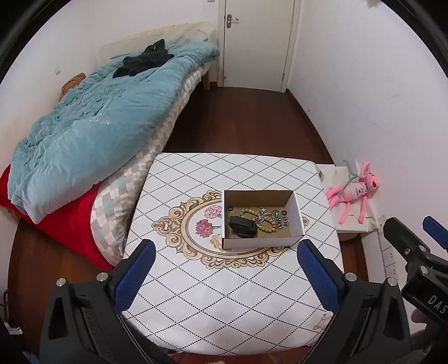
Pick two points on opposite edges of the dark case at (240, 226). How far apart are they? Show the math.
True span ≈ 6.7 cm
Opposite edges: (228, 223), (257, 232)
Span in pixels = √((257 - 228)² + (232 - 223)²) = 30 px
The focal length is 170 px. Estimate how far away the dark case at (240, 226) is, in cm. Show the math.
Depth = focal length · true span / span in pixels = 170 · 6.7 / 30 = 38.0 cm
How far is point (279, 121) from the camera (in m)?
1.532
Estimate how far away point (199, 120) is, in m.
1.475
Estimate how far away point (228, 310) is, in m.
0.298
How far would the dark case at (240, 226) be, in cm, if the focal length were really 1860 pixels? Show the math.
Depth = focal length · true span / span in pixels = 1860 · 6.7 / 30 = 415.4 cm
